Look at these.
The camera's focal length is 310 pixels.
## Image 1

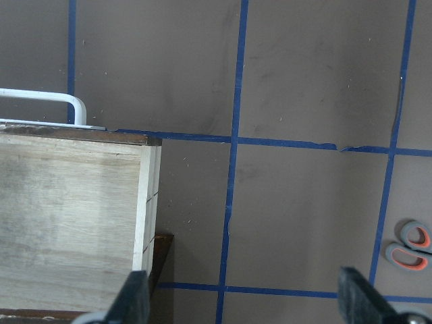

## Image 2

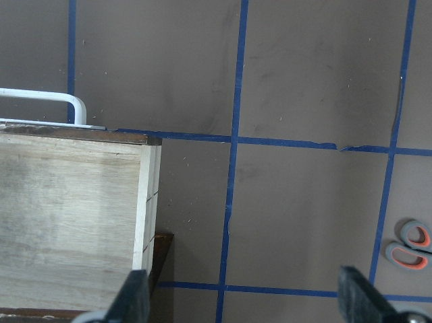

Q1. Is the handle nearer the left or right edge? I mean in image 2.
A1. Left.

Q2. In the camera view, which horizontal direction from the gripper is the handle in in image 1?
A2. Left.

